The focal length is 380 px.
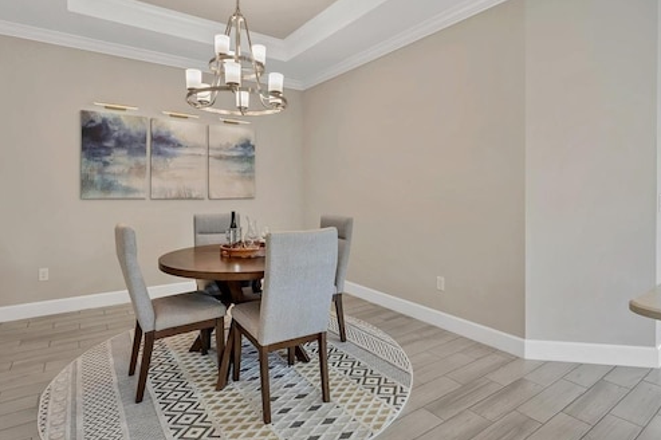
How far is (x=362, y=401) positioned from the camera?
86.7 inches

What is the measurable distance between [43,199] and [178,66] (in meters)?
1.96

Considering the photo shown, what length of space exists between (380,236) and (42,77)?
3671 mm

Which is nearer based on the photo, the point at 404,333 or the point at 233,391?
the point at 233,391

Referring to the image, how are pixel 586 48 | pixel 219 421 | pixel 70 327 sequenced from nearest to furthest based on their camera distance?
pixel 219 421 < pixel 586 48 < pixel 70 327

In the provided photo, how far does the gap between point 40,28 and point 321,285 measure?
11.8 ft

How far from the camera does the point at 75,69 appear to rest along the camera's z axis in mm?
3547

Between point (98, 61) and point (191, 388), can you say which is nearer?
point (191, 388)

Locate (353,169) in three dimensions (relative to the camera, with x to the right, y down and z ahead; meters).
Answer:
(0.26, -0.60, 4.35)

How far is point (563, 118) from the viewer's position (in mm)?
2672

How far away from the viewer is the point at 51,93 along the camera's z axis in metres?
3.45

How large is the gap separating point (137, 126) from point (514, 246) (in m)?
3.76

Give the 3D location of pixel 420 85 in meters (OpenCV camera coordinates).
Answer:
(0.83, -1.26, 3.46)

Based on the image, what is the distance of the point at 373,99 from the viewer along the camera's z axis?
4001 millimetres

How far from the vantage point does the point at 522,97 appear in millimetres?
2723

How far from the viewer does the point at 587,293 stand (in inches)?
108

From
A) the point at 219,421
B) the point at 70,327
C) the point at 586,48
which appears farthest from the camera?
the point at 70,327

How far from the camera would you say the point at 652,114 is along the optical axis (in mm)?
2547

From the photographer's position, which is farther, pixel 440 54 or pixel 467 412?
pixel 440 54

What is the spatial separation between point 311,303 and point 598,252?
2.06 m

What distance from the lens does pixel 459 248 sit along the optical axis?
323cm

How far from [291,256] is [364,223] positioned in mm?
2353

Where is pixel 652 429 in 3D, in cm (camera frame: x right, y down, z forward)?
(161, 104, 201)
